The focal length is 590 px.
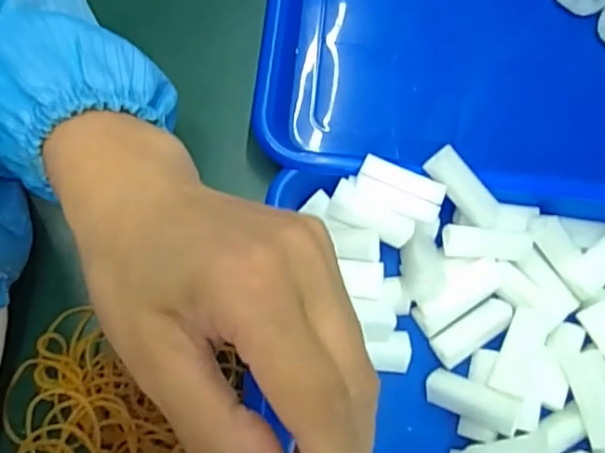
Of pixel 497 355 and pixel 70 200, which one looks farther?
pixel 497 355

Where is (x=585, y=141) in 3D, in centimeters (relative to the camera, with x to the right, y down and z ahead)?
(19.1, -5.7, 38.5)

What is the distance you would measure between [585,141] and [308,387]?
1.008 ft

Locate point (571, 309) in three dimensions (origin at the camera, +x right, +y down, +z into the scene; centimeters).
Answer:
(14.7, 4.5, 32.1)

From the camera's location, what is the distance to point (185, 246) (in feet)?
0.59

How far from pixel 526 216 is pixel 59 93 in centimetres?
24.6

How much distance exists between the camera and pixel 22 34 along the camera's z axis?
9.52 inches

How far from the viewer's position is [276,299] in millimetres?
165

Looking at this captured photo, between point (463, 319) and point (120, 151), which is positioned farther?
point (463, 319)

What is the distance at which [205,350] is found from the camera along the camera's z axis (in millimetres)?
186

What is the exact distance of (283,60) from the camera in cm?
34.6

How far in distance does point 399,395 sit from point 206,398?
0.553ft

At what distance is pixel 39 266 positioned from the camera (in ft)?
1.07

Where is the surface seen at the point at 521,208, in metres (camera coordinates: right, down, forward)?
(0.124, -0.010, 0.329)

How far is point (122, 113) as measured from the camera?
0.24 metres

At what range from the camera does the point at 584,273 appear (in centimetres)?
31.7

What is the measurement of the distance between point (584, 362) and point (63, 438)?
10.49 inches

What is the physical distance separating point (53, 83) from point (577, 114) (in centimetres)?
32.6

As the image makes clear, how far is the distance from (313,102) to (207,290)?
0.21 meters

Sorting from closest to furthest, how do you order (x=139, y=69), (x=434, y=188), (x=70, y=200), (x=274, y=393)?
1. (x=274, y=393)
2. (x=70, y=200)
3. (x=139, y=69)
4. (x=434, y=188)

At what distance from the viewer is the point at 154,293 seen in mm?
182

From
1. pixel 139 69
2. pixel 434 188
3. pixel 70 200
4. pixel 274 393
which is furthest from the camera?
pixel 434 188

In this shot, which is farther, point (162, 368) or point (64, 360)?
point (64, 360)
